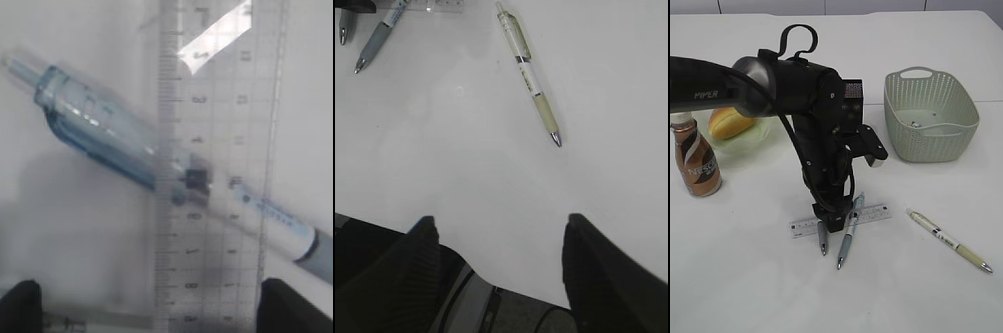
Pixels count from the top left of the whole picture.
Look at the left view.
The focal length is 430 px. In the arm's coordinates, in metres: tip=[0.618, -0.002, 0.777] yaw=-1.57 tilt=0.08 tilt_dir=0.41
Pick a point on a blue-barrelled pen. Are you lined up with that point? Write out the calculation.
Blue-barrelled pen: pixel (211, 198)
Going straight down, the gripper lands at: (149, 292)
Gap right in the image: about 0.016 m
Gap up in the image: about 0.032 m
Image right, in the arm's axes = (cos(yaw), sin(yaw)) = (cos(-1.57), sin(-1.57)) = (0.001, -1.000)
Image up, in the arm's axes = (-sin(yaw), cos(yaw)) = (1.000, 0.001)
Move = gap right * image right + gap up * image up = 0.016 * (0.001, -1.000) + 0.032 * (1.000, 0.001) = (0.032, -0.016) m
New position = tip + move = (0.618, -0.002) + (0.032, -0.016) = (0.650, -0.018) m
Length of the move = sqrt(0.032^2 + (-0.016)^2) = 0.036 m
Lined up (within 0.02 m)? 0.036 >= 0.02, so no
